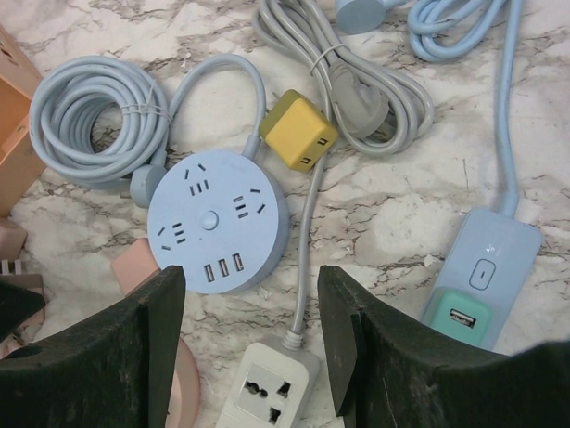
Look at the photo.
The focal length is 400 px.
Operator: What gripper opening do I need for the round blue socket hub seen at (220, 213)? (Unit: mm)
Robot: Somewhere near 111 mm.
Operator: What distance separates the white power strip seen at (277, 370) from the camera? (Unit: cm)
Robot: Roughly 27.0 cm from the viewpoint.
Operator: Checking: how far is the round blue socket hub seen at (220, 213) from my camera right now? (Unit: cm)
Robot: Its depth is about 29.7 cm.
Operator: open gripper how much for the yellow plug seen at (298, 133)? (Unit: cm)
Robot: Best guess: 4.9 cm.
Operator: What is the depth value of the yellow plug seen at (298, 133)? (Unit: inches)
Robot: Approximately 11.0 in.
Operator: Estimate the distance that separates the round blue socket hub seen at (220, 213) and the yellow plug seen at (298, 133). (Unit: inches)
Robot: About 3.2 in apart.
